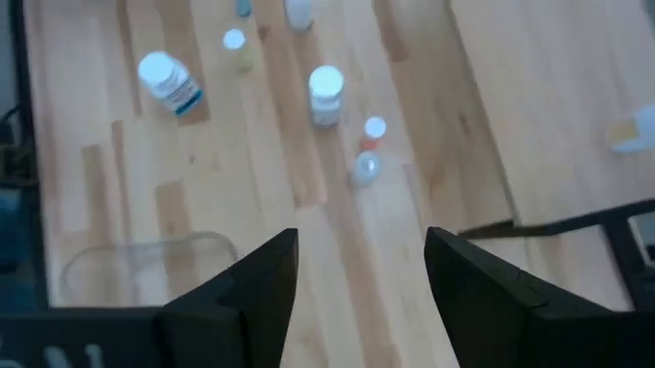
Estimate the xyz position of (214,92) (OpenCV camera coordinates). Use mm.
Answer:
(-163, -131, 466)

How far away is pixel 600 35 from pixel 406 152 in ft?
0.770

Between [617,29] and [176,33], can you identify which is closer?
[617,29]

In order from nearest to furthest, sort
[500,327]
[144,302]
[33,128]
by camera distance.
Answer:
[500,327], [144,302], [33,128]

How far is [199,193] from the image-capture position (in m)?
0.440

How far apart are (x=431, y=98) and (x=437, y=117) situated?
2.9cm

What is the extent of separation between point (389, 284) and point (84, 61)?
0.524 metres

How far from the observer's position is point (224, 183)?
0.443 meters

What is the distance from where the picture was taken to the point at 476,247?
0.296 feet

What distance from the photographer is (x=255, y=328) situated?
66 millimetres

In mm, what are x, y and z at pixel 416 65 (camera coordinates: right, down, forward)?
(124, -174, 483)

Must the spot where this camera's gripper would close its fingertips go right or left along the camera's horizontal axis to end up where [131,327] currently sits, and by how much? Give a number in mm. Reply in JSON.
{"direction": "left", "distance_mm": 32}

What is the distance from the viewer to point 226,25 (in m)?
0.486

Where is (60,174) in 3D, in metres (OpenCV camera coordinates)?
(-0.358, -0.015, 0.438)

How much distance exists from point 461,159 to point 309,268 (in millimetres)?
253

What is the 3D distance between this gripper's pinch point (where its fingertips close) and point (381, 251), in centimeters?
33.6

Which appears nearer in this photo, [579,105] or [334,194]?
[579,105]

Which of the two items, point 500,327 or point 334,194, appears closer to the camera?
point 500,327

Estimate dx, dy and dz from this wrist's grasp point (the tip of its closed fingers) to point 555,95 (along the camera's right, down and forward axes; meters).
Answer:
(0.207, -0.106, 0.210)

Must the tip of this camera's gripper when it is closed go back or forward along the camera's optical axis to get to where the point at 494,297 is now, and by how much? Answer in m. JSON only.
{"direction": "back", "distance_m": 0.041}

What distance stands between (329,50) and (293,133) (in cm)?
13.6

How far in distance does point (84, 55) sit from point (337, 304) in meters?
0.495

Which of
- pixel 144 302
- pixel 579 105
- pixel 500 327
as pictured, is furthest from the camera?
pixel 144 302

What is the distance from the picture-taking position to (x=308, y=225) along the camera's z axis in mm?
437

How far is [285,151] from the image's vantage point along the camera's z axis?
45.4 cm

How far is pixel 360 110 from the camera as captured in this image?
46.8 cm

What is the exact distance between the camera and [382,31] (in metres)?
0.492
